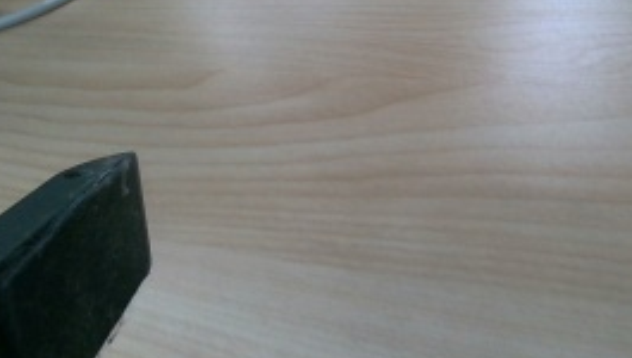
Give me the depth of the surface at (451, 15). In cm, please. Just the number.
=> 22.4
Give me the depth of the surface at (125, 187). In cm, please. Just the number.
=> 8.7
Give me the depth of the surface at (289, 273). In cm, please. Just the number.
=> 15.6
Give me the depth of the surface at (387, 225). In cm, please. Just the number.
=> 16.0
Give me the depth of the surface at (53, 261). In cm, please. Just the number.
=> 6.9
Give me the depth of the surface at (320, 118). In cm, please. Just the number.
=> 19.6
